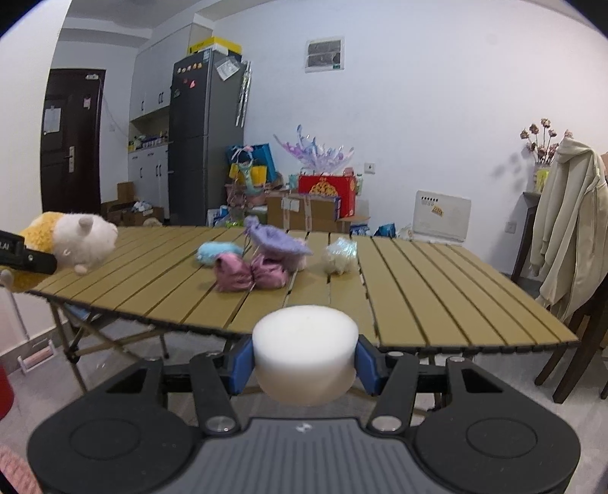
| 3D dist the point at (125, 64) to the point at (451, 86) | 381cm |
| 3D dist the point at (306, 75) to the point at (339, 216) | 140cm |
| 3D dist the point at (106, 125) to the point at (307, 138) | 262cm |
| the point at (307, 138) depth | 225cm |
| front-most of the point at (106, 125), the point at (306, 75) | the point at (306, 75) |
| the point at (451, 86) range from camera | 159cm |
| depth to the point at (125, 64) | 236cm |
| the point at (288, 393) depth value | 12cm |
